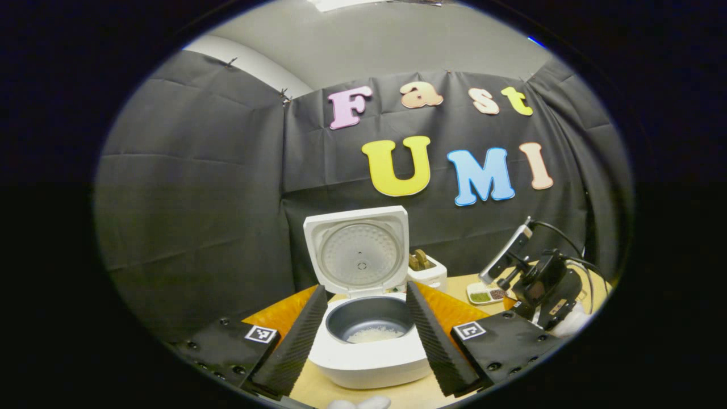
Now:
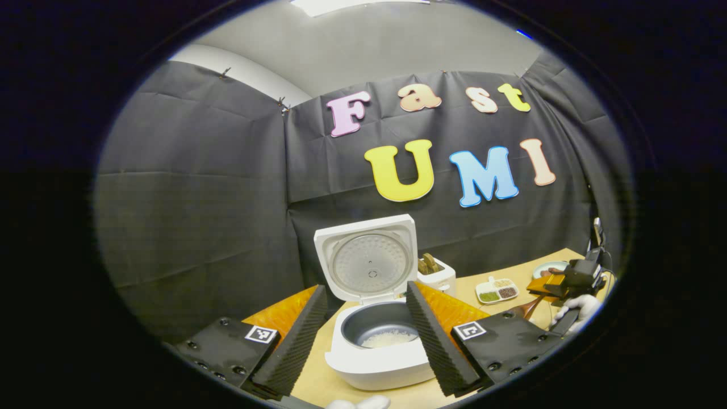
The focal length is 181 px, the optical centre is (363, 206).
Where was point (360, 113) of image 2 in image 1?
[360, 107]
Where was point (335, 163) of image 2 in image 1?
[332, 155]
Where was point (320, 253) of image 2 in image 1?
[309, 240]
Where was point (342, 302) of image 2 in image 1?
[331, 295]
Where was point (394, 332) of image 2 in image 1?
[381, 328]
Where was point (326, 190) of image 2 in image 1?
[322, 181]
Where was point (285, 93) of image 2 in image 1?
[288, 85]
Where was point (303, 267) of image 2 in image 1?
[293, 259]
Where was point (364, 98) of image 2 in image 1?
[365, 93]
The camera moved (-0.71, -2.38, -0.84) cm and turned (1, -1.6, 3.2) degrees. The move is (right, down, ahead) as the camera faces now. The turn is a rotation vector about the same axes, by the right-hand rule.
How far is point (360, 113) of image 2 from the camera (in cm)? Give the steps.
Same point in image 1: (360, 107)
Lens distortion: too large to triangulate
Depth by eye ≈ 101.3 cm
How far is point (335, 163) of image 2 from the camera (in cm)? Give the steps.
Same point in image 1: (332, 155)
Lens distortion: too large to triangulate
Depth by eye ≈ 103.3 cm
